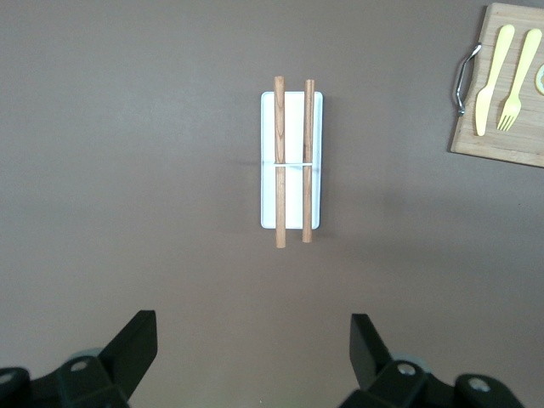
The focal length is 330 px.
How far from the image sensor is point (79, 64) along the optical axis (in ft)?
1.904

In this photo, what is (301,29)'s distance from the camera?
0.556 meters

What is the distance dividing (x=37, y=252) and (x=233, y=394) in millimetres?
484

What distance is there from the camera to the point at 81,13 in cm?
56.7

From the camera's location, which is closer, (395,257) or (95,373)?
(95,373)

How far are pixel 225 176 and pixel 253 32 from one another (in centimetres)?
25.1

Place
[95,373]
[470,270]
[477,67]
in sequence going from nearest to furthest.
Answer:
[95,373] < [477,67] < [470,270]

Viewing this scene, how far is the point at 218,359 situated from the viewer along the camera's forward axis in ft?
2.172

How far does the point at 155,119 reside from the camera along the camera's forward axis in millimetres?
591

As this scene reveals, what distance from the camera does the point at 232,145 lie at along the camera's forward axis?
59.3 centimetres

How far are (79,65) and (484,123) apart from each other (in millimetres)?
711

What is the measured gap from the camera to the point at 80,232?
0.631 meters

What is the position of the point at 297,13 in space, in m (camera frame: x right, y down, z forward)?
(0.039, -0.328, 0.552)

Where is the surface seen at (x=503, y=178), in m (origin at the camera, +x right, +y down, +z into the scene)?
(0.407, -0.051, 0.580)

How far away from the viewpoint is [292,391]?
666mm

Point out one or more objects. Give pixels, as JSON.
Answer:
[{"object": "white tray", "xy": [290, 200]}]

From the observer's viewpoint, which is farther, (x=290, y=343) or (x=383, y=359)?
(x=290, y=343)

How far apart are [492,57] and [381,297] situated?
0.455 meters
